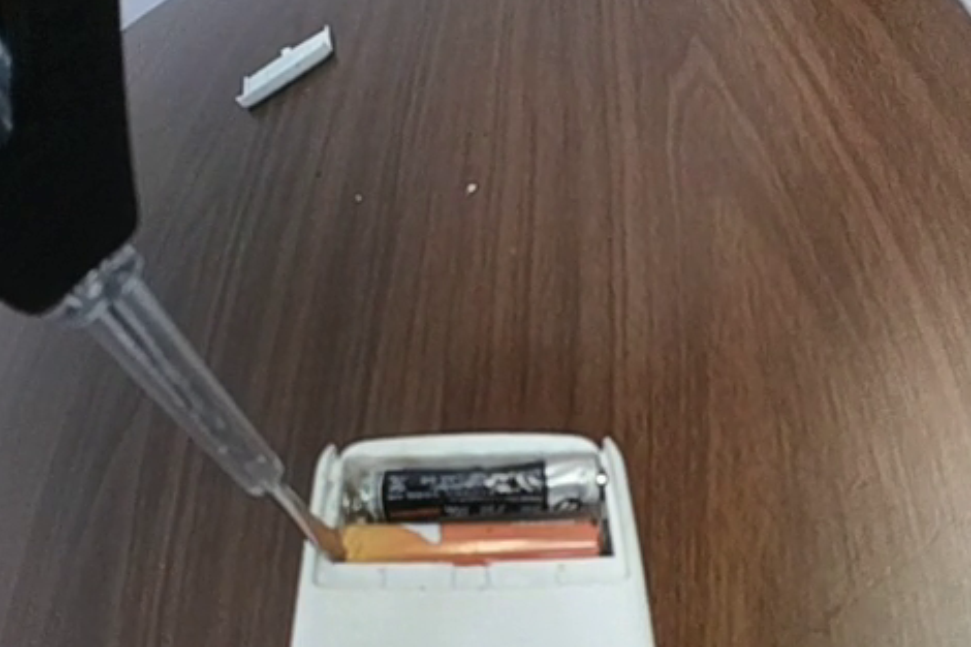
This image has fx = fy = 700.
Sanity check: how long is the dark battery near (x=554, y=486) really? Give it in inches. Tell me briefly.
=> It's about 1.7 inches long.
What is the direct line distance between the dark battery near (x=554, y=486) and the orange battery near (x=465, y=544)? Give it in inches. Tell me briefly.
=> Around 0.7 inches.
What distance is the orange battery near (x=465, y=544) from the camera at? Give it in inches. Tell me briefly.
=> That's 4.3 inches.
